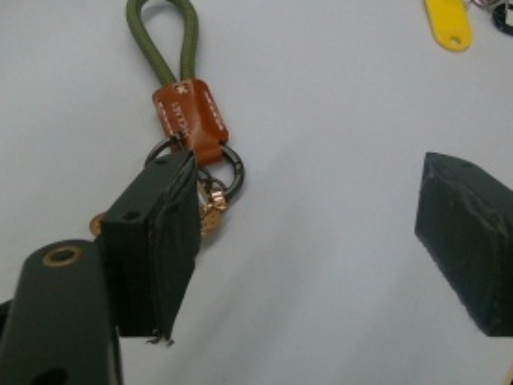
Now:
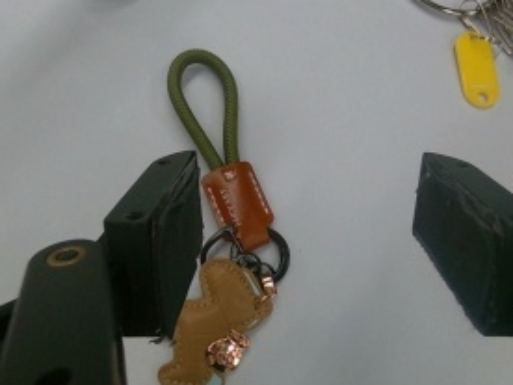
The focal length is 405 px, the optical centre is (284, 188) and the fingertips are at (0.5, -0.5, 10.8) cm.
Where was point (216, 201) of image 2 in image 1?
[166, 115]
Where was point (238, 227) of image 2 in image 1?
[189, 140]
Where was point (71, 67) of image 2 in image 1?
out of view
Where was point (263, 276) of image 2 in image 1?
[212, 190]
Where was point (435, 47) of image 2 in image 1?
out of view
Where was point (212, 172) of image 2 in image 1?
[165, 87]
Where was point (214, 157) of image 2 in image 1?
[170, 77]
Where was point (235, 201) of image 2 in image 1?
[187, 115]
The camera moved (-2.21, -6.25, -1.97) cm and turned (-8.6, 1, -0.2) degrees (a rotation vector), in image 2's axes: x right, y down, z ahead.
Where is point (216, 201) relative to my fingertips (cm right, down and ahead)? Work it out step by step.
In image 1: (166, 115)
Lens distortion: small
With the camera's turn undone = (166, 115) rotated by (8.6, -1, 0.2) degrees = (154, 49)
Shift in y = 49 - 201 = -152 px
Pixels from centre = 49 - 188 = -139 px
Depth = (focal length * move down - pixels from centre * move ahead) / shift = (405 * (-6.25) - (-139) * (-1.97)) / (-152) = (-2531.25 - 273.83) / (-152) = -2805.08 / (-152) = 18.5 cm
Right of the camera = (x - centre x) * depth / focal length = (216 - 284) * 18.5 / 405 = -3.1 cm
Down from the camera = (y - centre y) * depth / focal length = (201 - 188) * 18.5 / 405 = 0.6 cm
From the fingertips = (right, down, depth) - fingertips = (-3.1, 0.6, 18.5) - (0.5, -0.5, 10.8) = (-3.6, 1.1, 7.7) cm
If I closed now, would that point be between the fingertips? no
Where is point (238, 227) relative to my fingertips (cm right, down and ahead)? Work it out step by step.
In image 1: (189, 140)
Lens distortion: small
With the camera's turn undone = (189, 140) rotated by (8.6, -1, 0.2) degrees = (179, 76)
Shift in y = 76 - 227 = -151 px
Pixels from centre = 76 - 188 = -112 px
Depth = (focal length * move down - pixels from centre * move ahead) / shift = (405 * (-6.25) - (-112) * (-1.97)) / (-151) = (-2531.25 - 220.64) / (-151) = -2751.89 / (-151) = 18.2 cm
Right of the camera = (x - centre x) * depth / focal length = (238 - 284) * 18.2 / 405 = -2.1 cm
Down from the camera = (y - centre y) * depth / focal length = (227 - 188) * 18.2 / 405 = 1.8 cm
From the fingertips = (right, down, depth) - fingertips = (-2.1, 1.8, 18.2) - (0.5, -0.5, 10.8) = (-2.6, 2.3, 7.4) cm
If I closed now, would that point be between the fingertips? no
